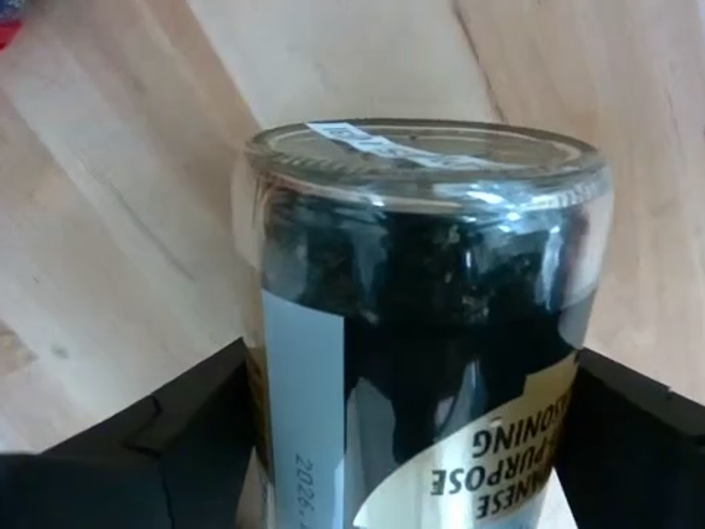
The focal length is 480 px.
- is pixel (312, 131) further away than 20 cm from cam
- Nope.
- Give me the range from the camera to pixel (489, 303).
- About 6.1 cm.
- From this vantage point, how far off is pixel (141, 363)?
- Around 13.3 cm.
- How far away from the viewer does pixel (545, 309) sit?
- Pixel (545, 309) sits about 6.5 cm away.
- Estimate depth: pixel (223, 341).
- Close to 12.8 cm.
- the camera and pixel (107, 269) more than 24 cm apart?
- Nope.
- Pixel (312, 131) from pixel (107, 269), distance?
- Close to 6.8 cm.
